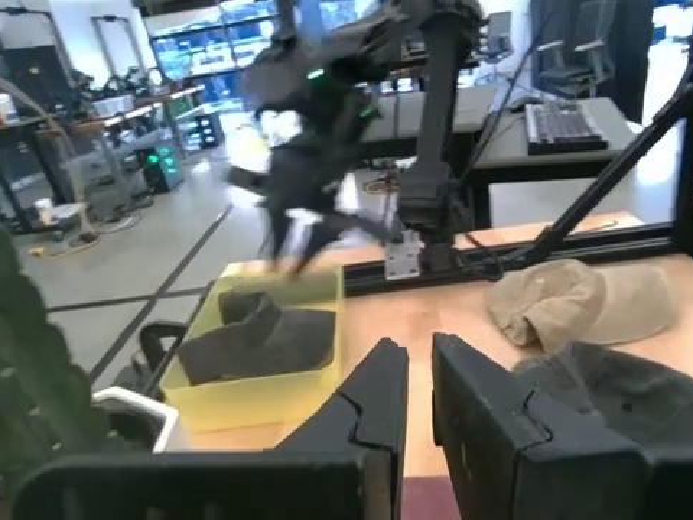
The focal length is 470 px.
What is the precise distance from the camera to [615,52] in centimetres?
356.8

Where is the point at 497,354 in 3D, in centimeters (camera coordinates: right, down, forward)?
(17.8, 11.1, 54.0)

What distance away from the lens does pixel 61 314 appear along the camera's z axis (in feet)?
9.104

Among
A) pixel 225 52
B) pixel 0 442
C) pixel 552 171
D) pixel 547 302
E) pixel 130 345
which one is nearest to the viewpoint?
pixel 0 442

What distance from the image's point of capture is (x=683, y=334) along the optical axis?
20.21 inches

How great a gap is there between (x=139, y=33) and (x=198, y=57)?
1.877 ft

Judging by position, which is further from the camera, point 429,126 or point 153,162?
point 153,162

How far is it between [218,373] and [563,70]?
4287 millimetres

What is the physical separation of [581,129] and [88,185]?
441.3cm

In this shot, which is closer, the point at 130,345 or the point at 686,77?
the point at 686,77

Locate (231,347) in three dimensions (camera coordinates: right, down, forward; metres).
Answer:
(-0.126, 0.096, 0.522)

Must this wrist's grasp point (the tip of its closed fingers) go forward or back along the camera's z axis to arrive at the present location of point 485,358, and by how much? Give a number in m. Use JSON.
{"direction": "back", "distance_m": 0.021}

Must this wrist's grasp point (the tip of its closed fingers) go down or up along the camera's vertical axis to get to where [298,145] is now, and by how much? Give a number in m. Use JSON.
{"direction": "up", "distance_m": 0.124}

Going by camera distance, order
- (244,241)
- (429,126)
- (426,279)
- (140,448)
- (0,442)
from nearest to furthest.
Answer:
(0,442) < (140,448) < (429,126) < (426,279) < (244,241)

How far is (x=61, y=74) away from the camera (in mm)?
4173

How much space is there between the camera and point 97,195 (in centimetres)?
436.2

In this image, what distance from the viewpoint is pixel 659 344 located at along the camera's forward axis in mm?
506

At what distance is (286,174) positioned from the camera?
0.434 m

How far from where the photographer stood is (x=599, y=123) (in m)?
1.090

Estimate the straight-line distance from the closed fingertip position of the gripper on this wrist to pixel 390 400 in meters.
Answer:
0.038

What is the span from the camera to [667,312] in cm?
53.0

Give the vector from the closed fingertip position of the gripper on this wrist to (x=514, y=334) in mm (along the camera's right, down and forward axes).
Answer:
(185, 69, 439)

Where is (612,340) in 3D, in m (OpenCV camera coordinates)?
(0.306, 0.092, 0.518)

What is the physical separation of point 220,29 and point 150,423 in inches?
199.52

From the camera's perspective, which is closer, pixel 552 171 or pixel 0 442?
pixel 0 442

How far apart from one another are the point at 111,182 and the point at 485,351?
4.715 m

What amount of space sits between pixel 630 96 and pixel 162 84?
14.120ft
